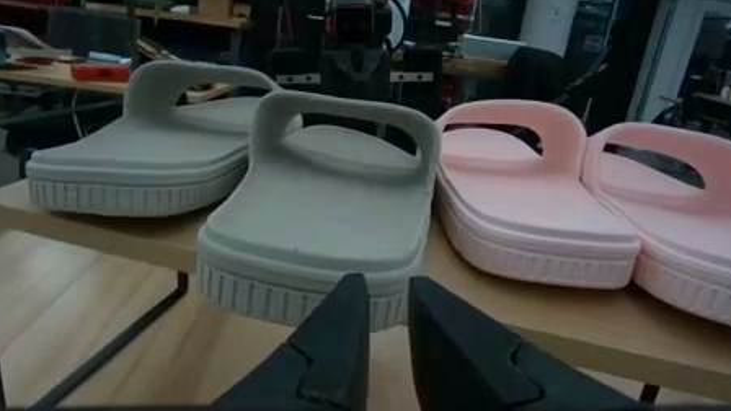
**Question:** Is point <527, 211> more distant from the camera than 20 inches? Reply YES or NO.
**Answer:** NO

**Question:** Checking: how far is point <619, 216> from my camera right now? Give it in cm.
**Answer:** 25.6

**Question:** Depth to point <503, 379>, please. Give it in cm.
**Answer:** 6.4

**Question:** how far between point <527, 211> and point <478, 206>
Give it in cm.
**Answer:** 2.2

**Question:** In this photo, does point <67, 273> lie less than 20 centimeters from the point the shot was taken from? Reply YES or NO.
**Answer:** NO

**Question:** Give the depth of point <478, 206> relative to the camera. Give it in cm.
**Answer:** 23.6

